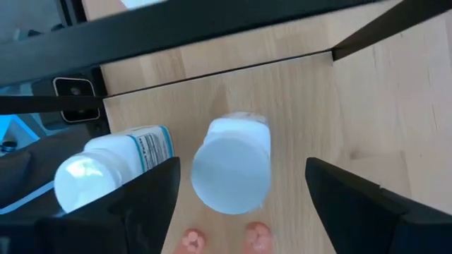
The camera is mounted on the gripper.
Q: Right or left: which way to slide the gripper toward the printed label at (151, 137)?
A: I'd say left.
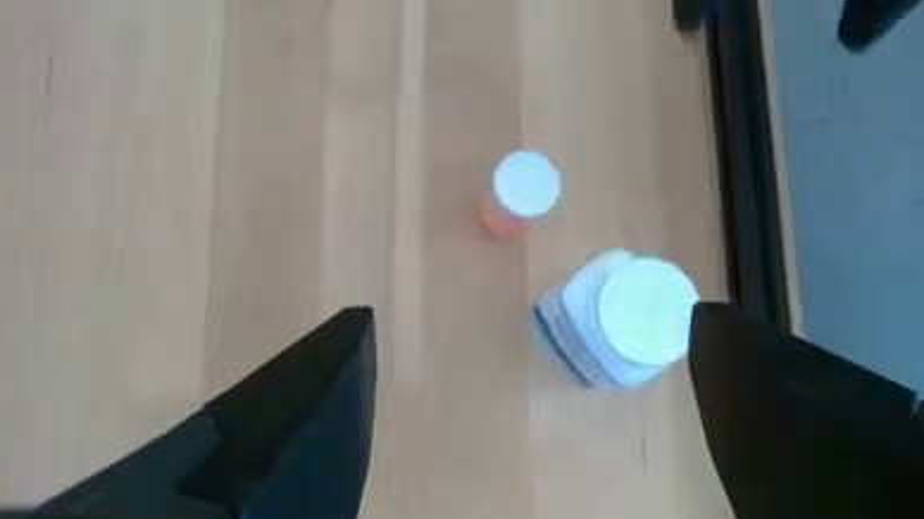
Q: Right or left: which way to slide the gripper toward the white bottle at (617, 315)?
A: I'd say right.
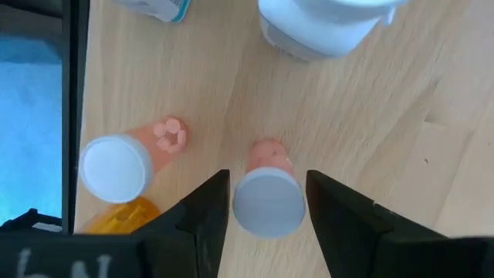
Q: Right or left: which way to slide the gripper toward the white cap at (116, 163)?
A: I'd say left.
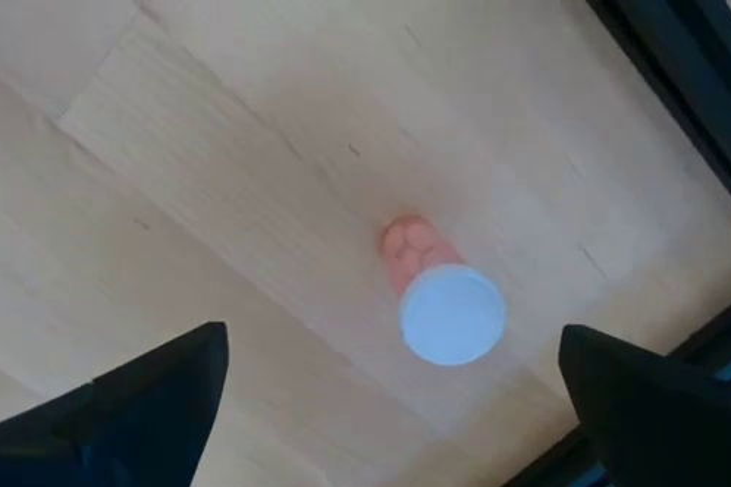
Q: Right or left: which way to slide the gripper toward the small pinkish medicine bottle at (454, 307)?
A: I'd say right.
